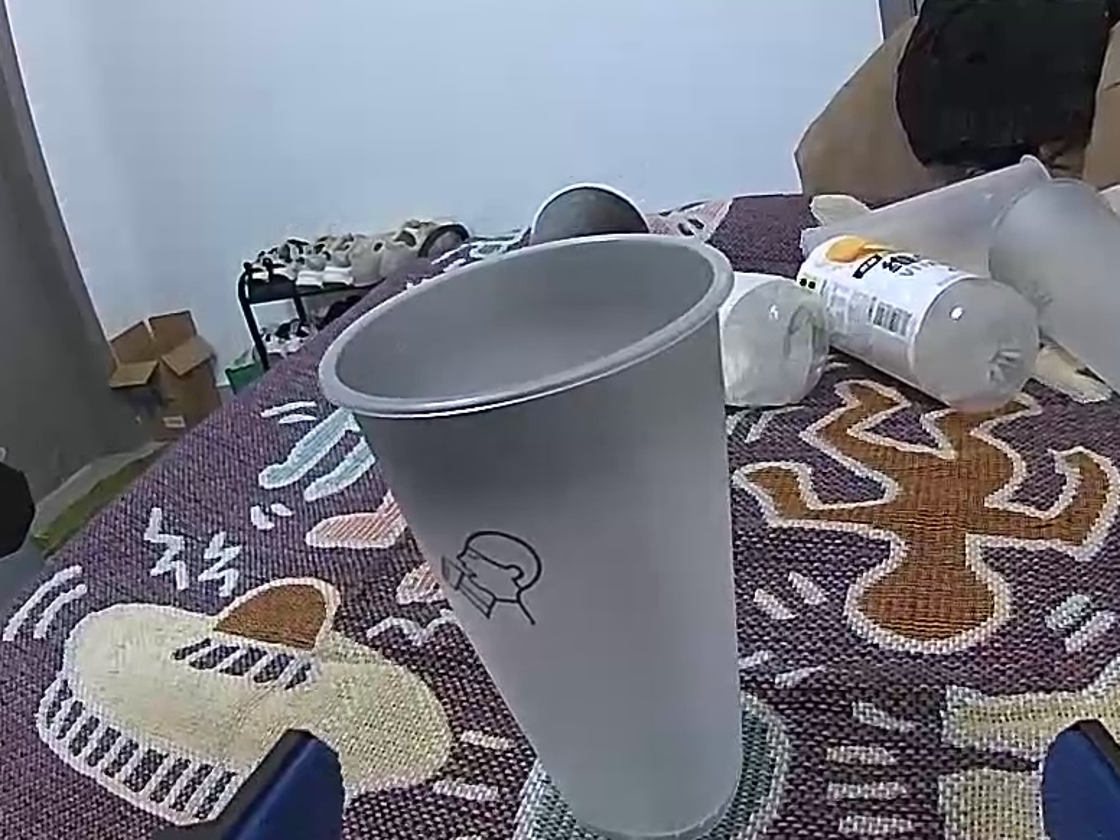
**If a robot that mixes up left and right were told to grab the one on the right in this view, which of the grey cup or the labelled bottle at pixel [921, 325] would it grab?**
the grey cup

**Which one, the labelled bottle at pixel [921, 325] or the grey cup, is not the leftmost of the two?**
the labelled bottle

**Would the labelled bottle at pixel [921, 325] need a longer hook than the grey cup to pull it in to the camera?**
yes

